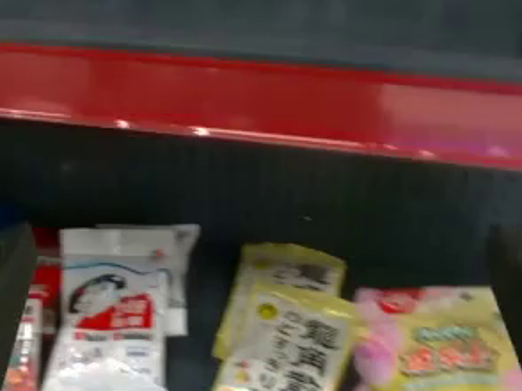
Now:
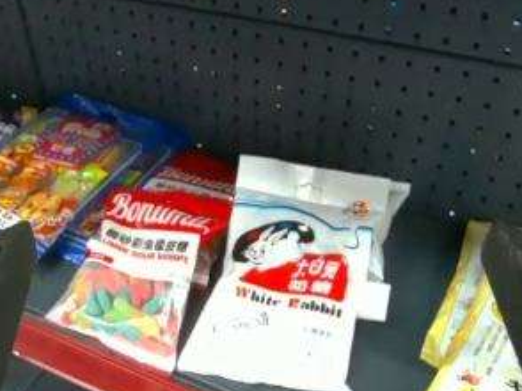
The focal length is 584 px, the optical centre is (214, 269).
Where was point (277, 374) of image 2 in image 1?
[113, 389]
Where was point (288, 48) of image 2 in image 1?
[83, 143]
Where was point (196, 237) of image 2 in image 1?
[37, 301]
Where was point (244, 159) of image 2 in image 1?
[65, 232]
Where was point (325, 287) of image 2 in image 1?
[138, 320]
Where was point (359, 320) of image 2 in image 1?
[168, 338]
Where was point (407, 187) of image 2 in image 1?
[196, 227]
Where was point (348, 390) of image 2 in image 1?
[165, 390]
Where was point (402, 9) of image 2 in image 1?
hidden
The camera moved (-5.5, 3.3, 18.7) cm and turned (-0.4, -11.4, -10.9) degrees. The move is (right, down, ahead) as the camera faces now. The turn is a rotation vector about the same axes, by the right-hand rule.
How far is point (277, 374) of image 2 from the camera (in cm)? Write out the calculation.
Match in image 1: (113, 389)
Lens distortion: small
With the camera's turn undone = (113, 389) rotated by (0.4, 11.4, 10.9) degrees = (210, 373)
Parallax in x = 210 - 277 = -67 px
Pixels from centre = 210 - 214 = -4 px
Depth = (focal length * move right - pixels from centre * move ahead) / parallax = (584 * (-5.5) - (-4) * 18.7) / (-67) = (-3212 - (-74.8)) / (-67) = -3137.2 / (-67) = 46.8 cm
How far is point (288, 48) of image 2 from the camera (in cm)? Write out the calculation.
Match in image 1: (83, 143)
Lens distortion: small
With the camera's turn undone = (83, 143) rotated by (0.4, 11.4, 10.9) degrees = (226, 130)
Parallax in y = 130 - 48 = 82 px
Pixels from centre = 130 - 269 = -139 px
Depth = (focal length * move down - pixels from centre * move ahead) / parallax = (584 * 3.3 - (-139) * 18.7) / 82 = (1927.2 - (-2599.3)) / 82 = 4526.5 / 82 = 55.2 cm
